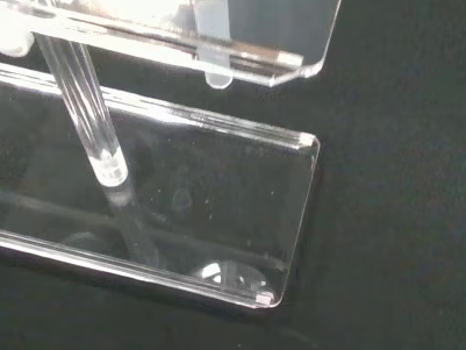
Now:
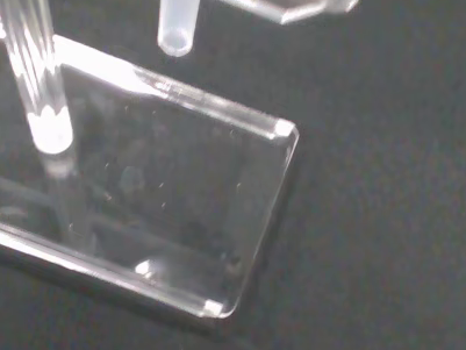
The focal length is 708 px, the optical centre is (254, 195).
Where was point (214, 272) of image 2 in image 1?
[259, 271]
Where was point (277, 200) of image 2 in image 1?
[307, 203]
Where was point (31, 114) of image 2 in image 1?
[92, 158]
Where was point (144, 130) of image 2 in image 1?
[187, 156]
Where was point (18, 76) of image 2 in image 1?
[77, 127]
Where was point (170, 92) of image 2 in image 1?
[204, 121]
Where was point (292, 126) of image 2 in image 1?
[313, 136]
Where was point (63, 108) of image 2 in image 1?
[117, 149]
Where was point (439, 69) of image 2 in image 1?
[443, 68]
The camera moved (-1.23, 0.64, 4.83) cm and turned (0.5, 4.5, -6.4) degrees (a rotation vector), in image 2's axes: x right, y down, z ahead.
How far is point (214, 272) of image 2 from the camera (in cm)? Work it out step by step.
Same point in image 1: (259, 271)
Lens distortion: small
With the camera's turn undone = (259, 271) rotated by (-0.5, -4.5, 6.4) degrees = (195, 274)
Parallax in x = 195 - 214 = -19 px
Pixels from centre = 195 - 254 = -59 px
Depth = (focal length * move right - pixels from centre * move ahead) / parallax = (708 * (-1.23) - (-59) * 4.83) / (-19) = (-870.84 - (-284.97)) / (-19) = -585.87 / (-19) = 30.8 cm
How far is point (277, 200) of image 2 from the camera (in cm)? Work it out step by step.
Same point in image 1: (307, 203)
Lens distortion: small
With the camera's turn undone = (307, 203) rotated by (-0.5, -4.5, 6.4) degrees = (250, 212)
Parallax in x = 250 - 277 = -27 px
Pixels from centre = 250 - 254 = -4 px
Depth = (focal length * move right - pixels from centre * move ahead) / parallax = (708 * (-1.23) - (-4) * 4.83) / (-27) = (-870.84 - (-19.32)) / (-27) = -851.52 / (-27) = 31.5 cm
